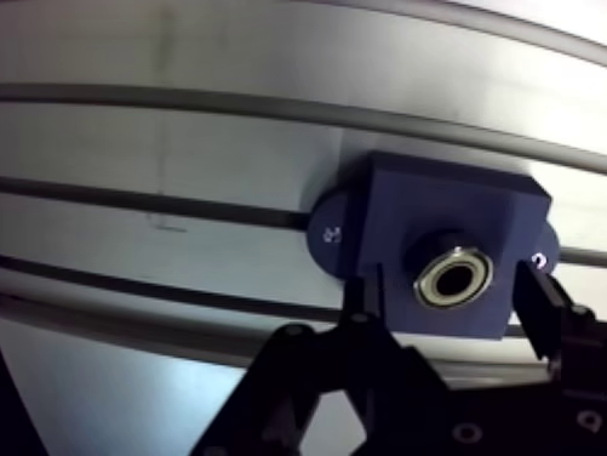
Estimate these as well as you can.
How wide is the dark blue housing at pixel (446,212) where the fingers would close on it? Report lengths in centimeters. 7.6 cm
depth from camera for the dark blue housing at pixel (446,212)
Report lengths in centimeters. 18.1 cm
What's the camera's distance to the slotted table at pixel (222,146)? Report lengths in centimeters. 18.9 cm
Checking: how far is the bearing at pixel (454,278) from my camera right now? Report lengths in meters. 0.187 m
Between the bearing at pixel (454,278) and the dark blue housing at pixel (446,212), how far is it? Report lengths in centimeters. 2.7 cm
